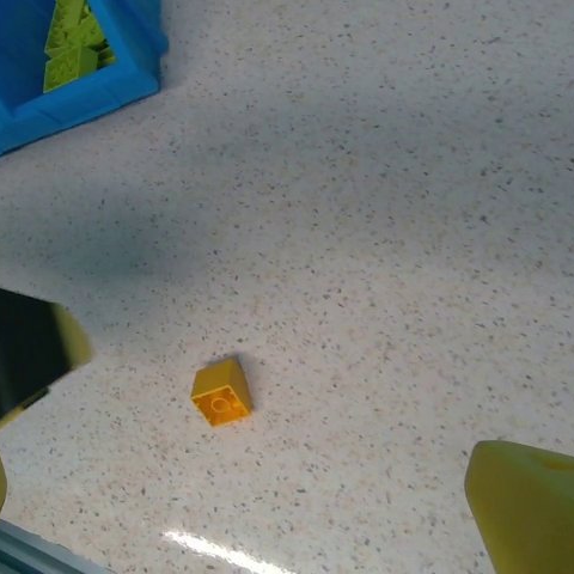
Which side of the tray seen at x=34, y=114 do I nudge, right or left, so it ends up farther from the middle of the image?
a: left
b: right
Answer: b
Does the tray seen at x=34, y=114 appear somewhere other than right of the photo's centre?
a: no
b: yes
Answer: b
